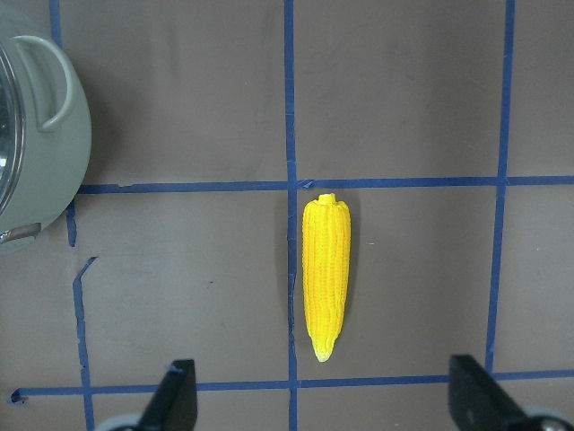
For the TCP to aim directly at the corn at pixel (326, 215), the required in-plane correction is 0.024 m right and 0.031 m up.
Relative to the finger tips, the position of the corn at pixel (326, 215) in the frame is higher.
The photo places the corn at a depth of 0.426 m.
